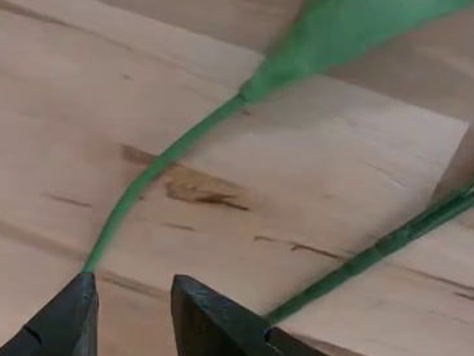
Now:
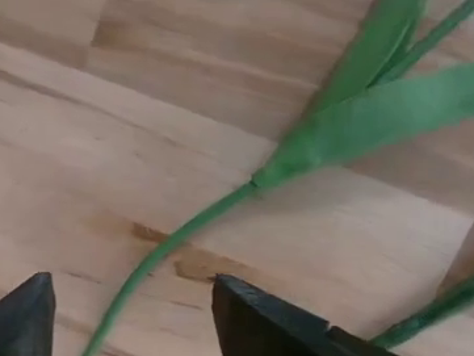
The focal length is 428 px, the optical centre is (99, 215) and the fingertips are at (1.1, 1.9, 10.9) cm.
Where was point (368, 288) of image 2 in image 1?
[359, 201]
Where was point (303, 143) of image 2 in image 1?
[291, 51]
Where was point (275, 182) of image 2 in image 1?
[263, 94]
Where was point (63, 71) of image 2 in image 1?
out of view
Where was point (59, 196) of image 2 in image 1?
[49, 122]
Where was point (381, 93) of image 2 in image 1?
out of view
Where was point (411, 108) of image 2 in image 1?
[402, 2]
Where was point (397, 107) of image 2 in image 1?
[387, 1]
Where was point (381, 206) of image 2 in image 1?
[376, 118]
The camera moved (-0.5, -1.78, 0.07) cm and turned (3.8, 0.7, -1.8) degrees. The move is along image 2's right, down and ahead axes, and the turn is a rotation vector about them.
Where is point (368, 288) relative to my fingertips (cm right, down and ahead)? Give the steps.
In image 1: (359, 201)
Lens distortion: small
Without the rotation = (359, 201) rotated by (-3.8, -0.7, 1.8) degrees = (352, 237)
Shift in y = 237 - 288 = -51 px
Pixels from centre = 237 - 215 = 22 px
Depth = (focal length × move down - pixels from centre × move ahead) / shift = (428 × (-1.78) - 22 × 0.07) / (-51) = (-761.84 - 1.54) / (-51) = -763.38 / (-51) = 15.0 cm
Right of the camera = (x - centre x) × depth / focal length = (368 - 99) × 15.0 / 428 = 9.4 cm
Down from the camera = (y - centre y) × depth / focal length = (288 - 215) × 15.0 / 428 = 2.6 cm
Offset = (right, down, depth) - fingertips = (9.4, 2.6, 15.0) - (1.1, 1.9, 10.9) = (8.3, 0.7, 4.1) cm
Would the fingertips close on that exact spot? no
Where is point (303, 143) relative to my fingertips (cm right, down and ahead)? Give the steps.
In image 1: (291, 51)
Lens distortion: small
Without the rotation = (291, 51) rotated by (-3.8, -0.7, 1.8) degrees = (285, 89)
Shift in y = 89 - 143 = -54 px
Pixels from centre = 89 - 215 = -126 px
Depth = (focal length × move down - pixels from centre × move ahead) / shift = (428 × (-1.78) - (-126) × 0.07) / (-54) = (-761.84 - (-8.82)) / (-54) = -753.02 / (-54) = 13.9 cm
Right of the camera = (x - centre x) × depth / focal length = (303 - 99) × 13.9 / 428 = 6.6 cm
Down from the camera = (y - centre y) × depth / focal length = (143 - 215) × 13.9 / 428 = -2.3 cm
Offset = (right, down, depth) - fingertips = (6.6, -2.3, 13.9) - (1.1, 1.9, 10.9) = (5.5, -4.2, 3.0) cm
Would the fingertips close on that exact spot? no
